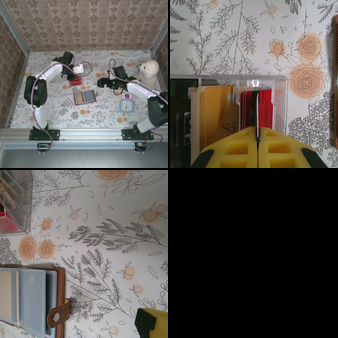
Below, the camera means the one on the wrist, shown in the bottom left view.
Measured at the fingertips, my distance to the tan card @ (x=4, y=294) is 19.6 centimeters.
